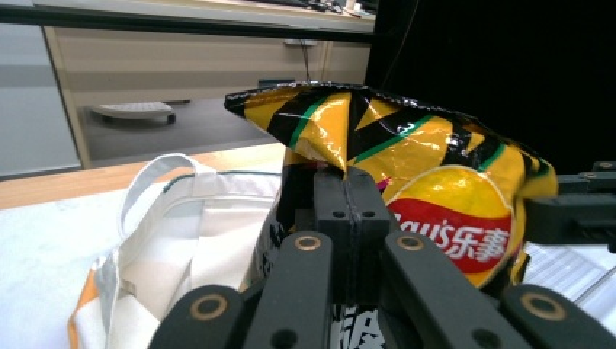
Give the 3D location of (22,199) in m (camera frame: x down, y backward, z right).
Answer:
(0.031, -0.382, -0.349)

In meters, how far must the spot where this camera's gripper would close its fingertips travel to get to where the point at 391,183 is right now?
0.030

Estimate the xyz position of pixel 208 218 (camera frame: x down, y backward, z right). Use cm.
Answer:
(4.6, -32.8, -10.4)

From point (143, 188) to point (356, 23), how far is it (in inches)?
60.04

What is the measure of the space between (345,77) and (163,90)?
3.224ft

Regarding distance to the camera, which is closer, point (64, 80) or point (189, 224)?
point (189, 224)

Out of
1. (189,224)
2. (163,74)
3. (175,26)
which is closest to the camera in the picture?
(189,224)

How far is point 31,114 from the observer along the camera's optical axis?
1.139m

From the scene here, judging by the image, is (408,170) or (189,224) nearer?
(408,170)

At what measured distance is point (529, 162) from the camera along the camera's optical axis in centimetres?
14.5

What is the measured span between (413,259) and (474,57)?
154.6cm

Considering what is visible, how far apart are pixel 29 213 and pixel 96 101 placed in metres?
1.122

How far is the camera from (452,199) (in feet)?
0.417

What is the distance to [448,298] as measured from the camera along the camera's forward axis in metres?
0.055

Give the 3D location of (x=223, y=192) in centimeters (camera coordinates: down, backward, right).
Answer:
(1.8, -32.7, -8.9)

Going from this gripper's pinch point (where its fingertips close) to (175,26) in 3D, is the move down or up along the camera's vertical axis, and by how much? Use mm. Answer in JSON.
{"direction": "up", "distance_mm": 489}

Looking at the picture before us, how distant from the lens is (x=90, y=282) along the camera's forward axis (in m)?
0.232

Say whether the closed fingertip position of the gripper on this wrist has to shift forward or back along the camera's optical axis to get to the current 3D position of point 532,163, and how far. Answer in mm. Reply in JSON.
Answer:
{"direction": "forward", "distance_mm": 32}

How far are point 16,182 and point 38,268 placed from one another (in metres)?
0.195

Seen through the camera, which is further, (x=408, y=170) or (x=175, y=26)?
(x=175, y=26)

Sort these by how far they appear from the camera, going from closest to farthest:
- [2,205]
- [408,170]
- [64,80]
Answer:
[408,170]
[2,205]
[64,80]

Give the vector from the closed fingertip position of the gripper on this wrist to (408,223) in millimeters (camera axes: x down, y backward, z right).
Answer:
(12, -15, 31)

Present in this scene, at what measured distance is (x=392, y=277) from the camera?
0.068m

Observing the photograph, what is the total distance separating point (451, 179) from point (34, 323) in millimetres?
331

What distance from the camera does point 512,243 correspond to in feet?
0.457

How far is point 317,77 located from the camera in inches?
68.63

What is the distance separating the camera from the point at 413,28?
143.5 centimetres
